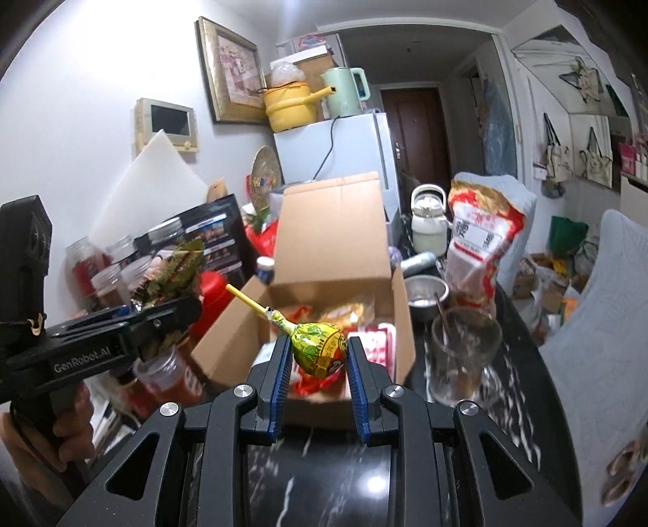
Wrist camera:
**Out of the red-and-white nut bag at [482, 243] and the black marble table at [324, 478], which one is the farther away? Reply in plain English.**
I'd go with the red-and-white nut bag.

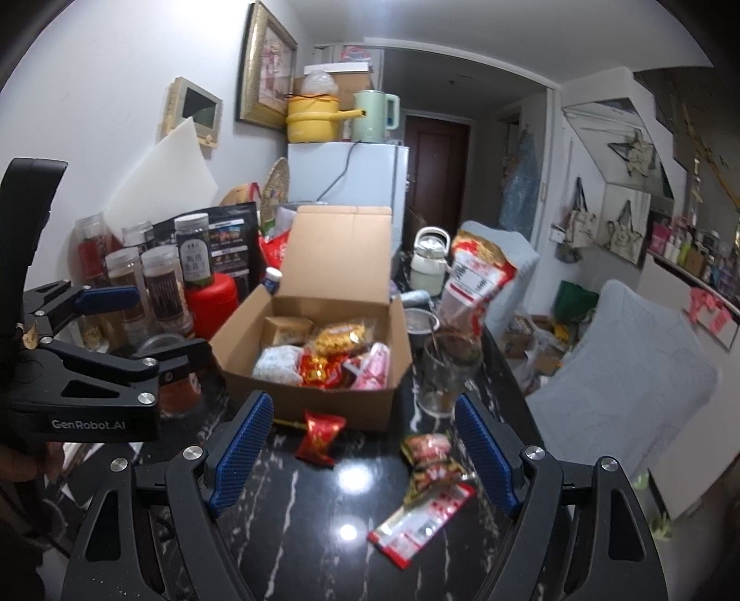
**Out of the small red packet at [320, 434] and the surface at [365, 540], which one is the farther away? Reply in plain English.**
I'd go with the small red packet at [320, 434].

